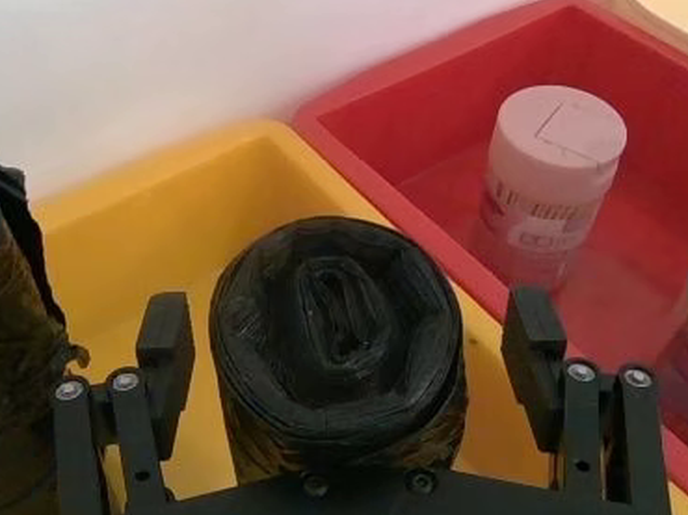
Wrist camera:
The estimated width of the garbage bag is 48 mm.
